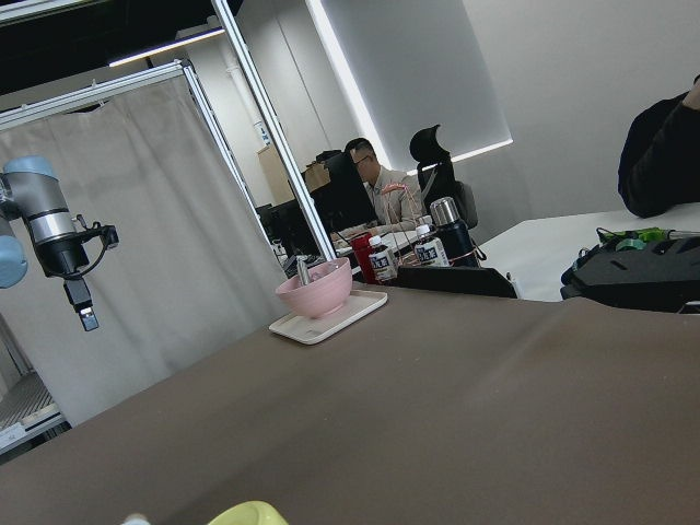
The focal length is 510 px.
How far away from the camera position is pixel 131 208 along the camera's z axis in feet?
5.968

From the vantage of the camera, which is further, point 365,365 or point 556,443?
point 365,365

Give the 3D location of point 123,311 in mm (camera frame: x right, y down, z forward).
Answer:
(-813, 179, 1800)

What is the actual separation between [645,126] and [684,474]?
1.240 metres

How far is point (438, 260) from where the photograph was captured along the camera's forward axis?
3.783 ft

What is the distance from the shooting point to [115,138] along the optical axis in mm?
1807

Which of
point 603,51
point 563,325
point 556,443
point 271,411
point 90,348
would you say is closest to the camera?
point 556,443

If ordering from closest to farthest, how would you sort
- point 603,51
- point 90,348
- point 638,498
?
point 638,498 < point 90,348 < point 603,51

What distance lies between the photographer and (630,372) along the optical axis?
0.522m

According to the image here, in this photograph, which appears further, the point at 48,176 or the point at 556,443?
the point at 48,176

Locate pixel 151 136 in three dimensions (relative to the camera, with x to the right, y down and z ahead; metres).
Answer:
(-0.731, -0.456, 1.848)

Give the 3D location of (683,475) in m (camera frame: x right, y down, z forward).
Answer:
(0.247, 0.160, 0.375)

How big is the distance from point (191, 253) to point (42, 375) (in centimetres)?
63.7

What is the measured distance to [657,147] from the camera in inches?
45.39

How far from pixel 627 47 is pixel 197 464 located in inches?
105.49

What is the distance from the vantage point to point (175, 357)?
6.117ft

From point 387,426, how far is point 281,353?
0.491 meters

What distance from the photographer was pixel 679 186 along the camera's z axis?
1.187 metres

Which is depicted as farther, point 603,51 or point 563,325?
point 603,51

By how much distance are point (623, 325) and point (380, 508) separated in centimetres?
36.7

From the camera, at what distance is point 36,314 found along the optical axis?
66.59 inches

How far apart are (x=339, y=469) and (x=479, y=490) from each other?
0.180m

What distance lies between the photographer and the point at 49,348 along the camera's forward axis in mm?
1703
